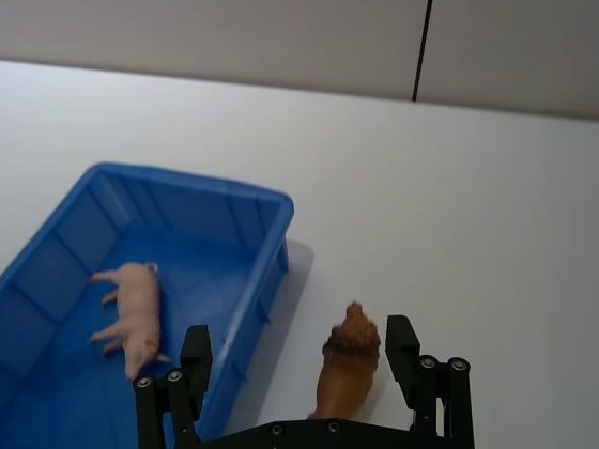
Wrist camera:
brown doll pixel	<352, 357>
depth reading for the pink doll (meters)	0.303
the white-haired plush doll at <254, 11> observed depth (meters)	no white-haired plush doll in this image
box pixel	<193, 180>
